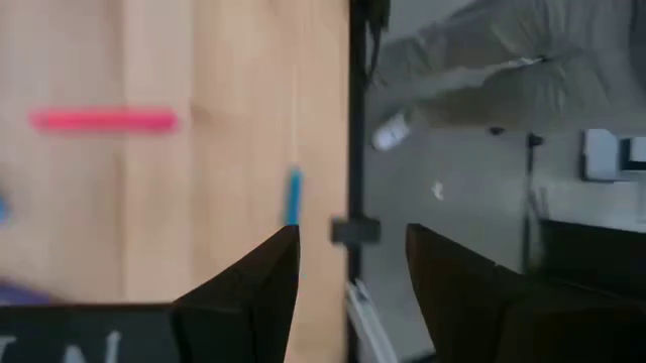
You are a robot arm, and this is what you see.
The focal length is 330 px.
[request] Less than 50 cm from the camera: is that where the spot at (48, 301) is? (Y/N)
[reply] Y
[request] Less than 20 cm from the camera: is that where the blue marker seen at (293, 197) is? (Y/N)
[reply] N
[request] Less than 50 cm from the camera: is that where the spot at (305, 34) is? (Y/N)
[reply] Y
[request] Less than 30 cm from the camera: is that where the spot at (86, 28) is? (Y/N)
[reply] Y
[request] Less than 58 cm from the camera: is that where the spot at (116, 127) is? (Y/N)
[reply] Y
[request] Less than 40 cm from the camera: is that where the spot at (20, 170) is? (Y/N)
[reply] Y
